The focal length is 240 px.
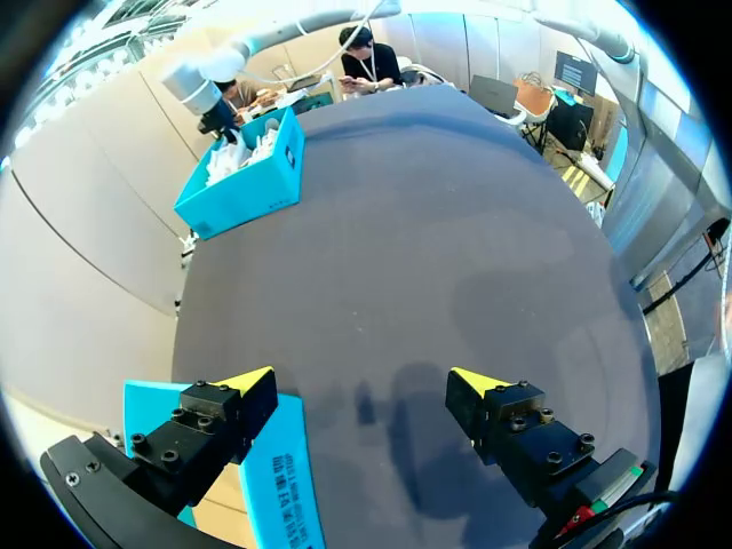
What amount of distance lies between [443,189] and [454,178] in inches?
1.79

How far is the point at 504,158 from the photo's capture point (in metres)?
0.47

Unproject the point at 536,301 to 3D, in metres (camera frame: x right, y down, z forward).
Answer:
(0.267, 0.032, 0.303)

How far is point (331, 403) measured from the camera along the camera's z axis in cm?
30.4

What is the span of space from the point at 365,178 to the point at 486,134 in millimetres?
389

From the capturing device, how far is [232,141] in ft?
1.83

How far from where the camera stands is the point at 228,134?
21.04 inches

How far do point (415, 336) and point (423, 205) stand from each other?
0.25 m

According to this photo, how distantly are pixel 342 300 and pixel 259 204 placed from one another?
0.32 m

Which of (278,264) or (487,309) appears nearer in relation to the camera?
(487,309)

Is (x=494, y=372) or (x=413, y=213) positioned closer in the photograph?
(x=494, y=372)

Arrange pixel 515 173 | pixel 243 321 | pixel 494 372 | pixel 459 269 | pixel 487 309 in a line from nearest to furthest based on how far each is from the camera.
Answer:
pixel 494 372 → pixel 487 309 → pixel 459 269 → pixel 243 321 → pixel 515 173

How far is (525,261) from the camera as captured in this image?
338 millimetres

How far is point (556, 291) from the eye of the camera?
0.984 feet

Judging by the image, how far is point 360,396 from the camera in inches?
11.87

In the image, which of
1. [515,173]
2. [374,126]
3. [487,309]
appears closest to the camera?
[487,309]

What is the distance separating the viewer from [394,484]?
0.757 ft

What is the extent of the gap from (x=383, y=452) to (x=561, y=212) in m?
0.54

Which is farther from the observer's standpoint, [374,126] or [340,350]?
[374,126]

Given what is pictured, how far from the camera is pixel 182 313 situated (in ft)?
1.48

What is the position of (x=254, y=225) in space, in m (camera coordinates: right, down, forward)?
(-0.260, -0.130, 0.524)

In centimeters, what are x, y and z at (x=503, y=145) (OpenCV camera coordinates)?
(37.2, -35.8, 49.2)

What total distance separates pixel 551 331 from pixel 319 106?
2186mm
